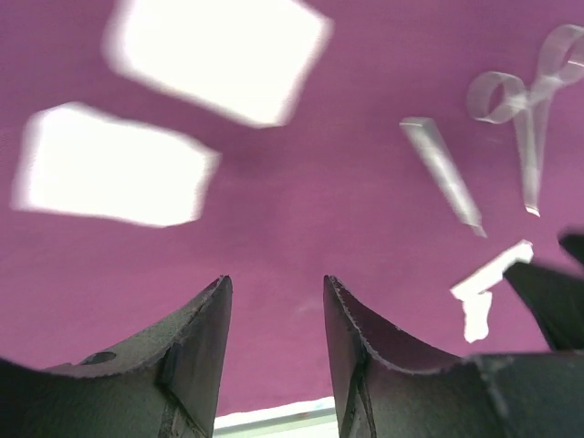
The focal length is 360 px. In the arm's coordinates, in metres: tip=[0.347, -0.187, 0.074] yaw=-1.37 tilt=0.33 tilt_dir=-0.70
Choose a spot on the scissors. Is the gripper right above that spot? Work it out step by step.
Scissors: pixel (524, 105)
Spot straight below the gripper: (254, 206)
Offset right in the picture ~ 0.156 m
Offset up in the picture ~ 0.044 m
Picture right, in the arm's axes = (cos(yaw), sin(yaw)) = (cos(-1.37), sin(-1.37)) = (0.199, -0.980)
Picture up, in the arm's axes = (-sin(yaw), cos(yaw)) = (0.980, 0.199)
Move = offset right * picture right + offset up * picture up = 0.156 * (0.199, -0.980) + 0.044 * (0.980, 0.199) = (0.074, -0.144) m
Goal = tip + move = (0.347, -0.187) + (0.074, -0.144) = (0.421, -0.331) m
Distance to move = sqrt(0.074**2 + (-0.144)**2) = 0.162 m
Lined up (within 0.02 m)? 0.162 >= 0.02, so no
